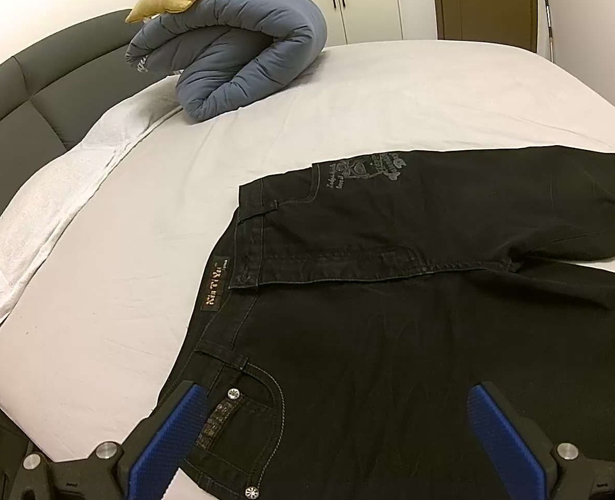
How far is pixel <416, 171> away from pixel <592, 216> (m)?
0.233
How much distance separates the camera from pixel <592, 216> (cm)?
26.0
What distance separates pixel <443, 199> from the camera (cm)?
33.0
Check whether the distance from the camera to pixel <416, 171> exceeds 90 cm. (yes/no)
No
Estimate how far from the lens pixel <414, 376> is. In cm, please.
20.8
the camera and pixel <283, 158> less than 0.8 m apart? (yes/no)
Yes
